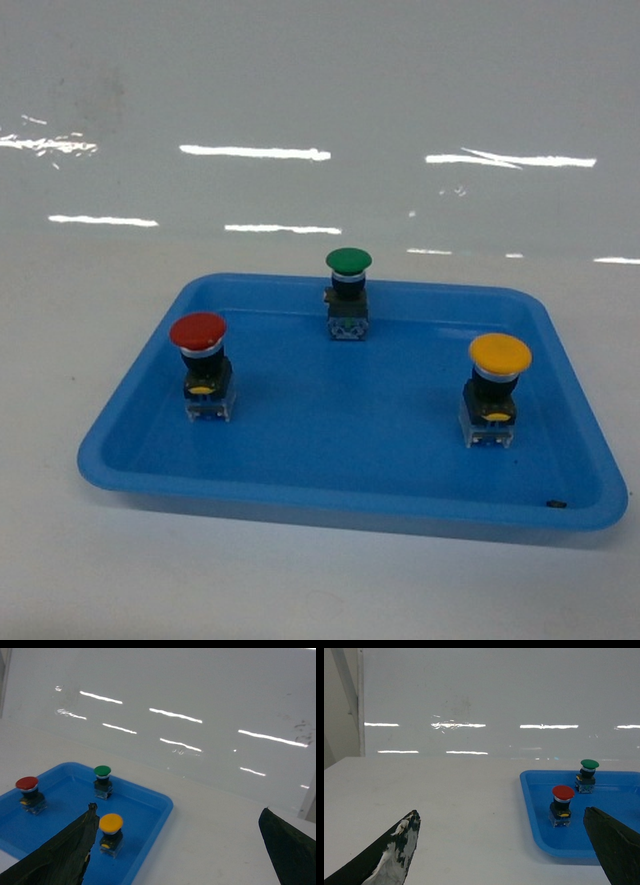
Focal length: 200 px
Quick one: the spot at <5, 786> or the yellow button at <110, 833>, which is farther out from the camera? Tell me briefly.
I think the spot at <5, 786>.
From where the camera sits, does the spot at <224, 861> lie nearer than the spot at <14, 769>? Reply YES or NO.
YES.
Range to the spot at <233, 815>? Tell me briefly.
Approximately 48.9cm.
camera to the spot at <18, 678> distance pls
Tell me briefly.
It's about 77.5cm away.
